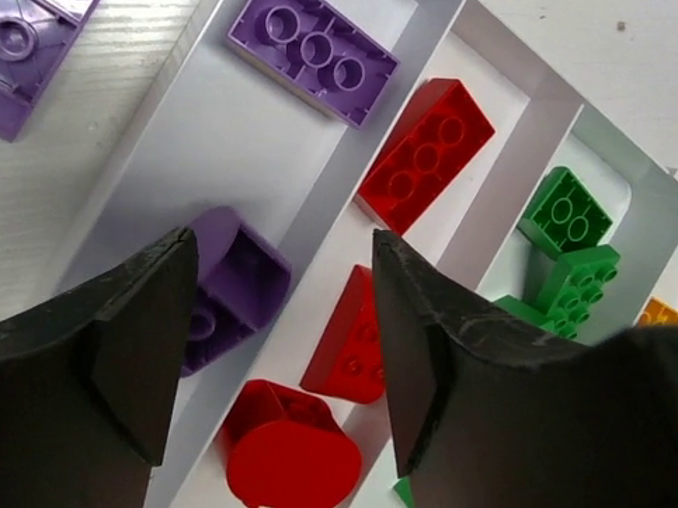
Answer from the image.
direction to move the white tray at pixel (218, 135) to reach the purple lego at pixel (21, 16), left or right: left
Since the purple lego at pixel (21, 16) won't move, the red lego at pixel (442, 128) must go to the left in the image to meet it.
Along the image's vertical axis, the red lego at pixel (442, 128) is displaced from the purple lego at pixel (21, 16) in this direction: down.
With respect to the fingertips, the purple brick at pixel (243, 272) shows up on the left side of the frame.
